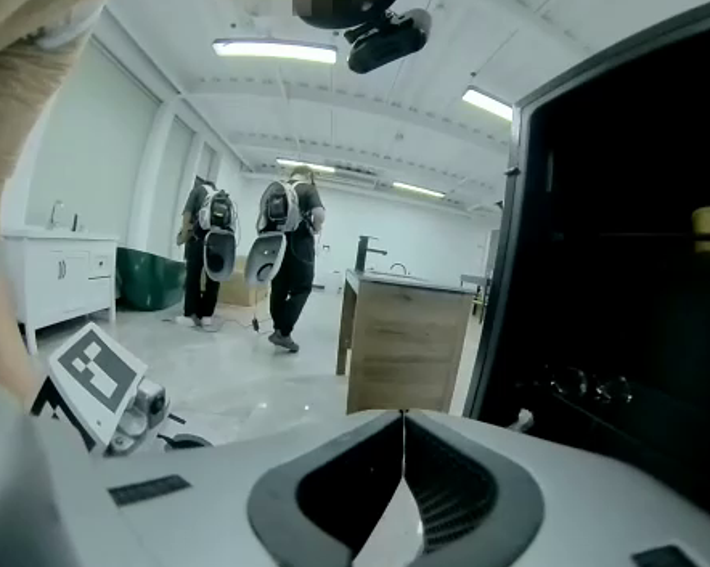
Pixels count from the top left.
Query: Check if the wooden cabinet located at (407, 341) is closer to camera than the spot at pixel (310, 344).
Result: Yes
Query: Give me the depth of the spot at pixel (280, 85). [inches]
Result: Maybe 122.3 in.
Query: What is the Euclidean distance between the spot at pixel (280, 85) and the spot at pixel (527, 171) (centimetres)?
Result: 424.7 cm or so.
